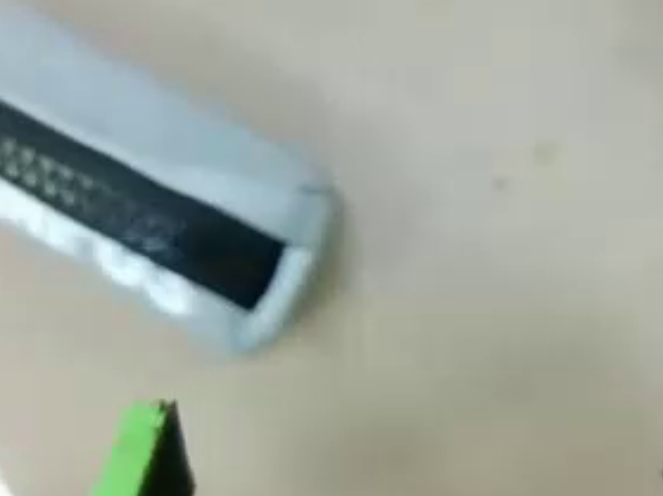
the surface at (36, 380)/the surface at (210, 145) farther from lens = the surface at (36, 380)
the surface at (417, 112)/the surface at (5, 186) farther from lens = the surface at (417, 112)
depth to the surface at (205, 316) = 33 centimeters
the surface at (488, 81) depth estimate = 35 centimeters
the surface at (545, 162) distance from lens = 34 centimeters
